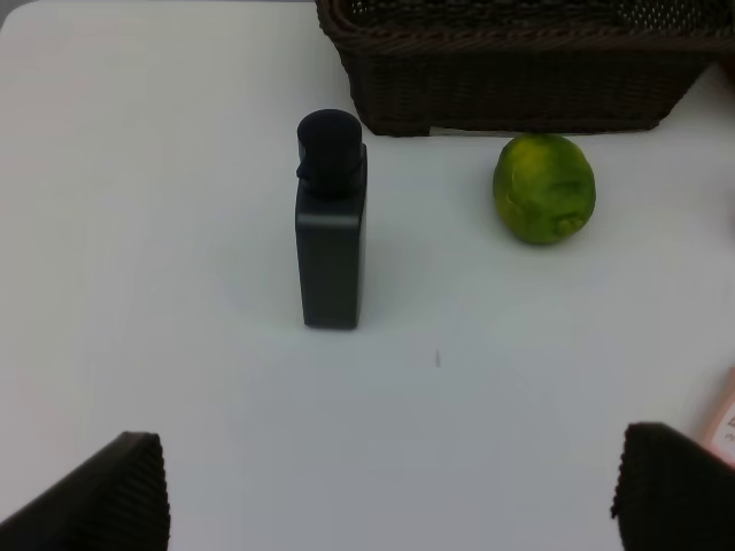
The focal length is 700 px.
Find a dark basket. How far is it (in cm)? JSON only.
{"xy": [517, 66], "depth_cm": 47.5}
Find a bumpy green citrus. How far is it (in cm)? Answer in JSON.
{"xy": [544, 178], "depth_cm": 44.7}
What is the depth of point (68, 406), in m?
0.40
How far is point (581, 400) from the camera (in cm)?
41.2
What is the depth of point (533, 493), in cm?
37.6
